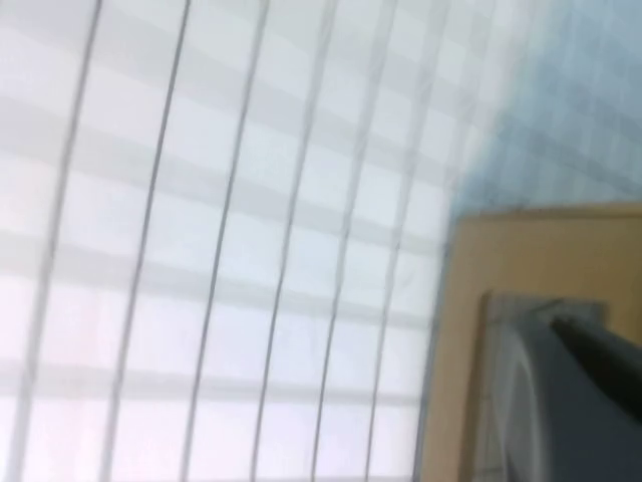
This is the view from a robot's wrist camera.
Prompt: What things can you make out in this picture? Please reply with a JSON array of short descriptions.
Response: ["white surface with a grid of grey lines", "tan or brown box-like object", "blurry dark grey object at the lower right", "bluish area at the upper right"]

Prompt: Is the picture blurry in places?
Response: Yes, it is.

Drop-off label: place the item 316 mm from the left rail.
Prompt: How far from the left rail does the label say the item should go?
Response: The label says it should go 316 mm from the left rail.

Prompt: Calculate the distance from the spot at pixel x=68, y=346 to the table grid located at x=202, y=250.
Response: About 3.3 inches.

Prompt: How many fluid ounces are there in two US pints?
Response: There are 32 US fluid ounces in two US pints.

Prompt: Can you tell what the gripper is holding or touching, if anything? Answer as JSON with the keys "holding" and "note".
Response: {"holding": null, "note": "It isn't clear from this view whether the gripper is holding or touching anything."}

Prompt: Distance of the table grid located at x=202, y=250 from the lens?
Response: It's about 13.1 inches away.

